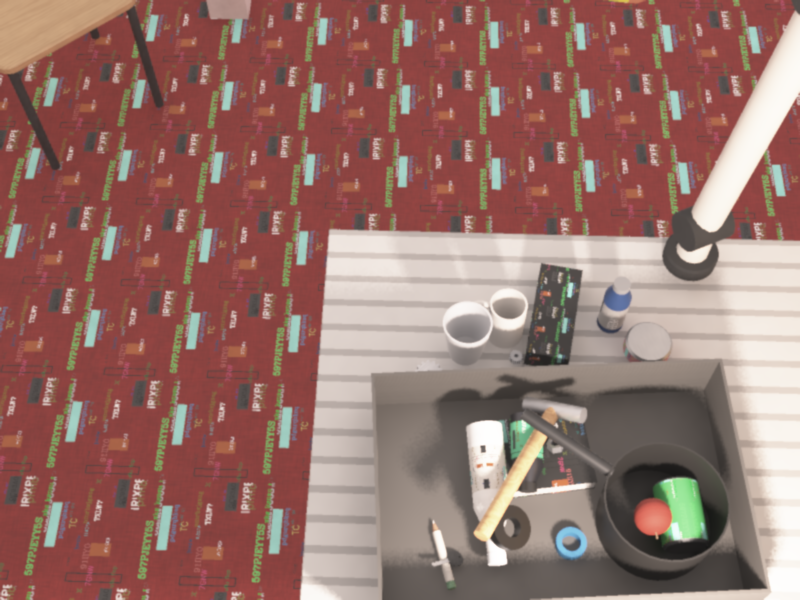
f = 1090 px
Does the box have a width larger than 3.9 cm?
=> Yes
